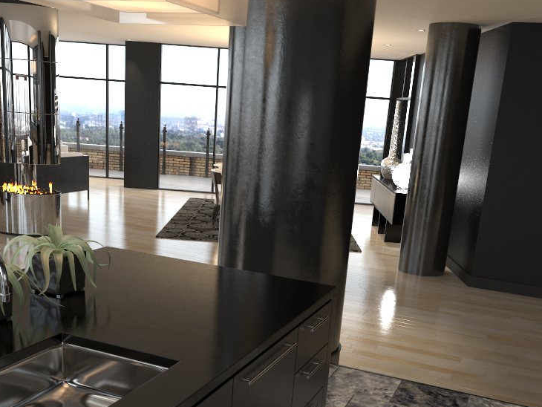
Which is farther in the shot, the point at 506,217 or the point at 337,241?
the point at 506,217

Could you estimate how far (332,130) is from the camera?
3.93 m

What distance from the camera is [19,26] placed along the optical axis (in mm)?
7757

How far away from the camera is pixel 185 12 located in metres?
2.40

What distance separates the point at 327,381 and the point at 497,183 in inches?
191

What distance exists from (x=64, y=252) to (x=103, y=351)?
543 millimetres

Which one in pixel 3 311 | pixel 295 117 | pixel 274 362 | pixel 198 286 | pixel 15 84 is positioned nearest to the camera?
pixel 3 311

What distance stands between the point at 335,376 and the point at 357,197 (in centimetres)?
944

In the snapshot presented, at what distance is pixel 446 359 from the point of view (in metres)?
4.94

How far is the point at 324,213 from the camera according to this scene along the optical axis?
400cm

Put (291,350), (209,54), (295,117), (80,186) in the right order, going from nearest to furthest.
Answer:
(291,350) → (295,117) → (80,186) → (209,54)

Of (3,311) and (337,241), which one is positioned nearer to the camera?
(3,311)

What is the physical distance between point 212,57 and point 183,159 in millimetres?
1988

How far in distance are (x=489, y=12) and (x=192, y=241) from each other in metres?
4.36

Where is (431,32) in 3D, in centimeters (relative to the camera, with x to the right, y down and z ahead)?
(172, -182, 740)

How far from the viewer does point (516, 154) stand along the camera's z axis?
22.8ft

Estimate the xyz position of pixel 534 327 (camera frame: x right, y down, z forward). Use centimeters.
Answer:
(242, 113, 593)

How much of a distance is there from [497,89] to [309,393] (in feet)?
17.6

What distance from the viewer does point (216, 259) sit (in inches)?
301

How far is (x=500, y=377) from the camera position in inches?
183

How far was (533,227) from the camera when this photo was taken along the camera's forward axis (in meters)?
6.95

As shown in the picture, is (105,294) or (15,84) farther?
(15,84)

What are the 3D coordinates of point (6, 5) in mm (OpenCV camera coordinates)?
(-2980, -2202, 7728)
